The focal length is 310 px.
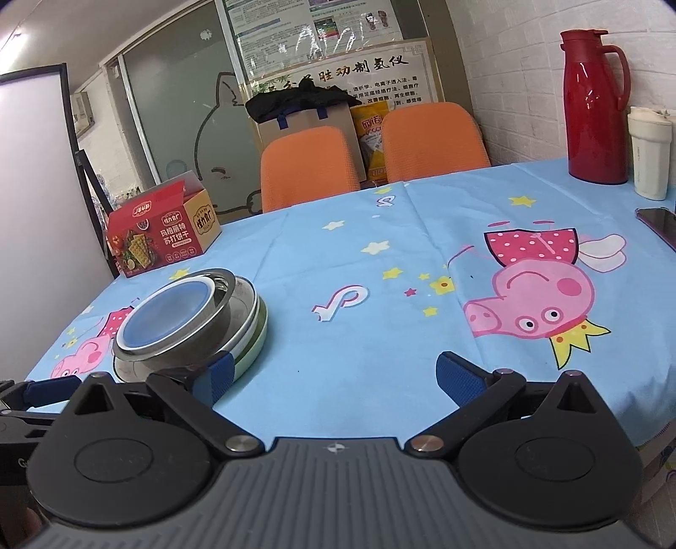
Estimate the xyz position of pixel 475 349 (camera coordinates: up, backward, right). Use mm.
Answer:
(-55, -214, 102)

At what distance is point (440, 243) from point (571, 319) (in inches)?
7.46

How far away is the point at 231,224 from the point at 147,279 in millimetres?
236

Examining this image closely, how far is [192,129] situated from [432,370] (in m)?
1.753

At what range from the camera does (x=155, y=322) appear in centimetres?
27.9

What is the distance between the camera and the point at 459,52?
3.668ft

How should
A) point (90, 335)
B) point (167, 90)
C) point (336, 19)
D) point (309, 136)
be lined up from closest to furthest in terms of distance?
point (90, 335) → point (309, 136) → point (336, 19) → point (167, 90)

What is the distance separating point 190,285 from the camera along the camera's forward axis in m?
0.299

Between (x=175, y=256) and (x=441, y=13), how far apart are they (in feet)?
4.898

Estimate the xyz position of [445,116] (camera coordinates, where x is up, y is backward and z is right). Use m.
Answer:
(0.550, -0.950, 0.374)

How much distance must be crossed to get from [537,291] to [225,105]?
5.382 ft

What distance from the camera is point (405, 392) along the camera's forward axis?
7.87 inches

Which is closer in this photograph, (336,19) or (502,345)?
(502,345)

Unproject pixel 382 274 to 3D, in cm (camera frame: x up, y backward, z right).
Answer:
(0.1, -34.2, 4.9)

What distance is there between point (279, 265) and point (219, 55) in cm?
147.0

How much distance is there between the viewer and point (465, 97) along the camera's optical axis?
1239 mm

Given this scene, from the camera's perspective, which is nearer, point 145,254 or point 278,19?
point 145,254

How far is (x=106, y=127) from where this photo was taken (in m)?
1.456

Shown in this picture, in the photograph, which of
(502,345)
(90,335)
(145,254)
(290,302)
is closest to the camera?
(502,345)

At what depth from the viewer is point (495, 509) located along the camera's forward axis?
0.035 meters

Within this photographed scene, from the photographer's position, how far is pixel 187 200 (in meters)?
0.547

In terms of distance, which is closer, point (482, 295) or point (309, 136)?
point (482, 295)

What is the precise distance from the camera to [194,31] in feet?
3.806
